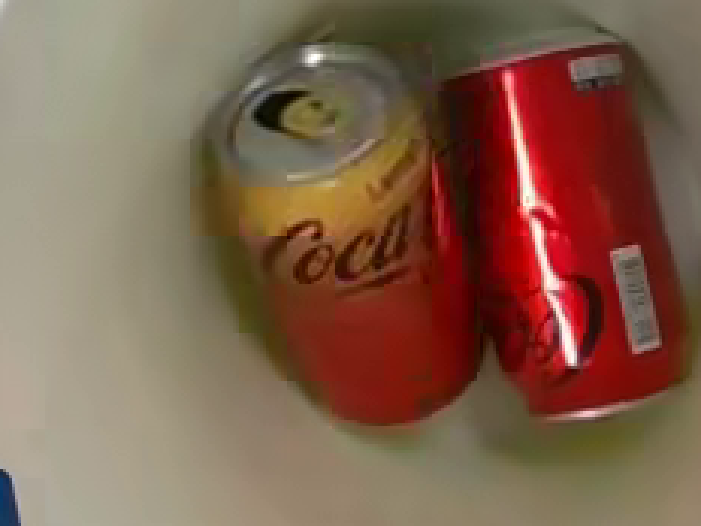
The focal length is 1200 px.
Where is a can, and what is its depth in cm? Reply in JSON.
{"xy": [342, 231], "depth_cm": 31.3}
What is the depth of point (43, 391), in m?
0.26
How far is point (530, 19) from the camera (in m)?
0.38
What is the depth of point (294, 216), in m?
0.31
